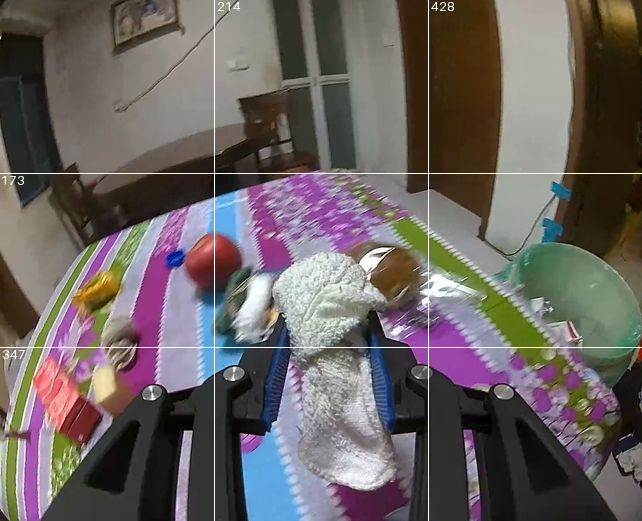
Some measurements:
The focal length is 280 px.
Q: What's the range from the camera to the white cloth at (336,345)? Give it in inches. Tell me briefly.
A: Close to 4.0 inches.
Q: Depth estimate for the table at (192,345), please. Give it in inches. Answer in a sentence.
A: It's roughly 10.8 inches from the lens.
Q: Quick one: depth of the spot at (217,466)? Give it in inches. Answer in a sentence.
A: It's 1.7 inches away.
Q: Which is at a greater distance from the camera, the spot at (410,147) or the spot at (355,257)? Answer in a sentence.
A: The spot at (410,147), it's more distant.
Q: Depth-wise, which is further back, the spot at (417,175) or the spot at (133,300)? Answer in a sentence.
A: The spot at (417,175) lies farther out.
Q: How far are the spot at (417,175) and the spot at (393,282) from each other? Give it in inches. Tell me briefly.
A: Just about 84.8 inches.
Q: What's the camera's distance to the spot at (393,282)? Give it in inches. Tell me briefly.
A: 10.8 inches or so.
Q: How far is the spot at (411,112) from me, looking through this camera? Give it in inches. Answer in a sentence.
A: The camera is 71.4 inches from the spot at (411,112).
